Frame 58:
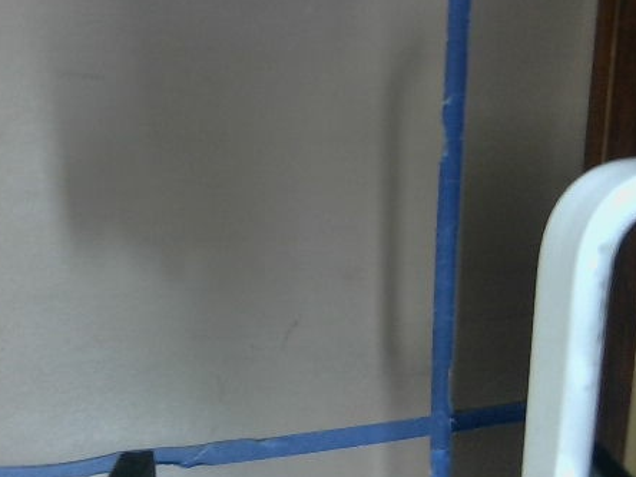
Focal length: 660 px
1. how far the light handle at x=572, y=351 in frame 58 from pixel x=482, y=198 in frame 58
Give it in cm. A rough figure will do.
14 cm
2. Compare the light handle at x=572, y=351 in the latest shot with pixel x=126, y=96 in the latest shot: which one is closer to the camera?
the light handle at x=572, y=351 in the latest shot
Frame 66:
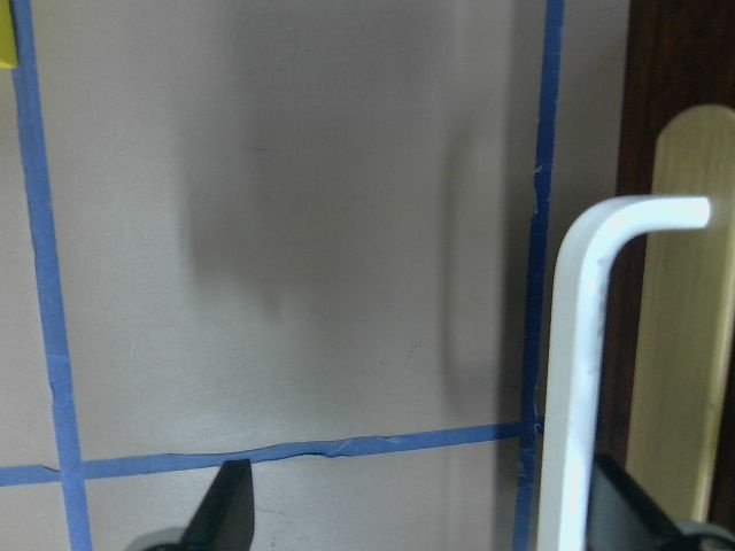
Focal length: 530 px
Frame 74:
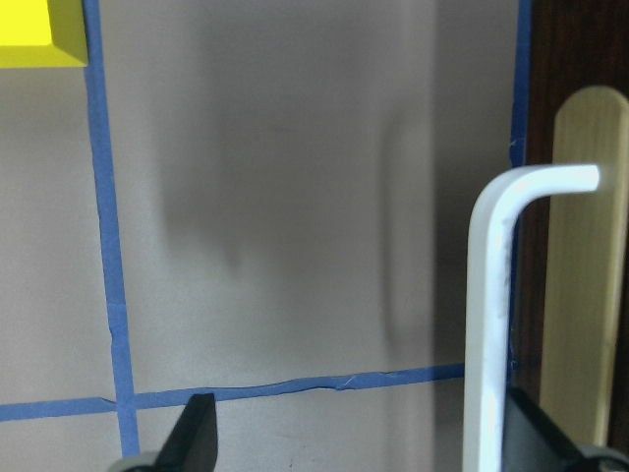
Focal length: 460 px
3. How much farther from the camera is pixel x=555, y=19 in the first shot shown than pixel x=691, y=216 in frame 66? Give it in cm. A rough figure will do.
11 cm
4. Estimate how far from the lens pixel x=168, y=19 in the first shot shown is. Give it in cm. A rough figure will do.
24 cm
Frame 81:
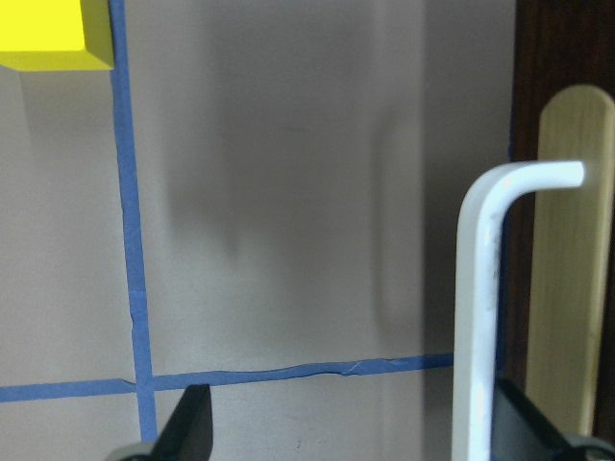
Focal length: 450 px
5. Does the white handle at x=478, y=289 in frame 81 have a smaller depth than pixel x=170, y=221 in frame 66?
yes
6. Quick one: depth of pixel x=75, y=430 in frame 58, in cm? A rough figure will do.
27 cm
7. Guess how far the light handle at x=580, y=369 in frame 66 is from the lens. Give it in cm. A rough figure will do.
17 cm
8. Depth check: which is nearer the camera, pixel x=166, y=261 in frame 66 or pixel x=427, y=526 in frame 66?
pixel x=166, y=261 in frame 66
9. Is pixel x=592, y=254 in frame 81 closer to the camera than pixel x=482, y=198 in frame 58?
yes
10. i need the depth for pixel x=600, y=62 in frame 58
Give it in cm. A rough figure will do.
28 cm
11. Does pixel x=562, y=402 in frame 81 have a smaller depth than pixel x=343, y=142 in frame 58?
yes
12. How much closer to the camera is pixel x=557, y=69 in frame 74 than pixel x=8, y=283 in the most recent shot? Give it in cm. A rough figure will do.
8 cm
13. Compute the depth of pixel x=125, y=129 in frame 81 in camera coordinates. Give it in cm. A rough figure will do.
25 cm
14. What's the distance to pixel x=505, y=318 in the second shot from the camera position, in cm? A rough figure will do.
29 cm
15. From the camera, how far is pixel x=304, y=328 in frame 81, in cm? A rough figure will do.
29 cm
